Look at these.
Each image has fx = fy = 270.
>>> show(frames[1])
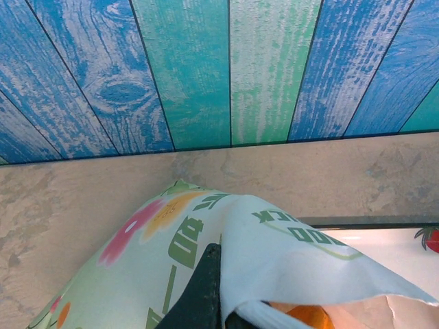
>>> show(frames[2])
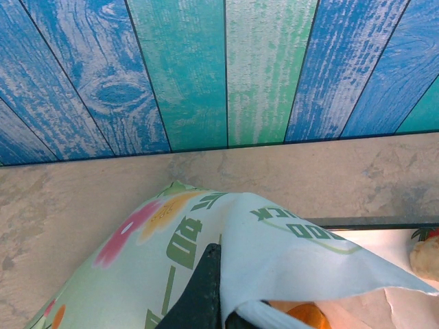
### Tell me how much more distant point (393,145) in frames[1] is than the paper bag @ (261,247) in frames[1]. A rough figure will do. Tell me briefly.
About 13 in.

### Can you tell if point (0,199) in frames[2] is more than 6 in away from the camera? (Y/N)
Y.

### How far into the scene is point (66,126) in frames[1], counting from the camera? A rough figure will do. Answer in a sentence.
It's about 15 in away.

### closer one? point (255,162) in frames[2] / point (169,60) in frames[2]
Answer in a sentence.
Point (169,60) in frames[2] is nearer.

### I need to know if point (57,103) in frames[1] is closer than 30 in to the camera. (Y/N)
Y.

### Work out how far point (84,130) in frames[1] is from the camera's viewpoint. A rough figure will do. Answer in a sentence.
I'd say 16 in.

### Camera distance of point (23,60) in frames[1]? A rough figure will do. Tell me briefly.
12 in, roughly.

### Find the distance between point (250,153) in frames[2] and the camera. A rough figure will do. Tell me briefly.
Looks like 17 in.

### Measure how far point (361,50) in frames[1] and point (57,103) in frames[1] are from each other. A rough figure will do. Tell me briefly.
Roughly 15 in.

